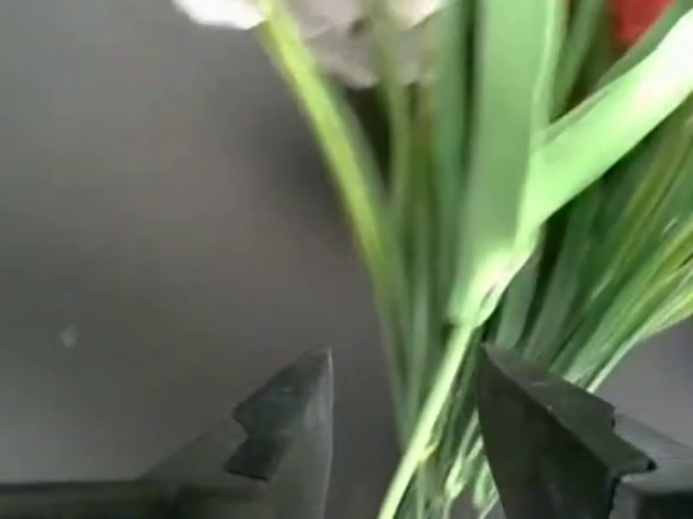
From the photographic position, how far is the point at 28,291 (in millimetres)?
164

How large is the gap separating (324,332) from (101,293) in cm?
6.6

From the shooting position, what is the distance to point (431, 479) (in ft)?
0.476

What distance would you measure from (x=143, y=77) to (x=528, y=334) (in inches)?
4.38

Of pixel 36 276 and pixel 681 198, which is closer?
pixel 681 198

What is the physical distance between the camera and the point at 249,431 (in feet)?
0.223

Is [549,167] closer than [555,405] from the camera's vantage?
No

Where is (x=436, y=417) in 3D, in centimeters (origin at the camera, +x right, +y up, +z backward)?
(2.2, -3.8, -13.1)

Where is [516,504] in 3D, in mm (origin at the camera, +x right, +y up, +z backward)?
(26, -38, -83)

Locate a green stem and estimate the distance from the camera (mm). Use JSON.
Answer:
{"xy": [424, 417], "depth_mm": 131}

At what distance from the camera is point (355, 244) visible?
0.477 feet

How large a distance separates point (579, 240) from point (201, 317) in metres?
0.103

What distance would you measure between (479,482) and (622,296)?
69 millimetres

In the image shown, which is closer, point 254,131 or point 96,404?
point 254,131

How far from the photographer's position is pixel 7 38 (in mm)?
137

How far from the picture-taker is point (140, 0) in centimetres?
12.9

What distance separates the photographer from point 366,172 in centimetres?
12.6

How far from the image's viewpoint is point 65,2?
132mm
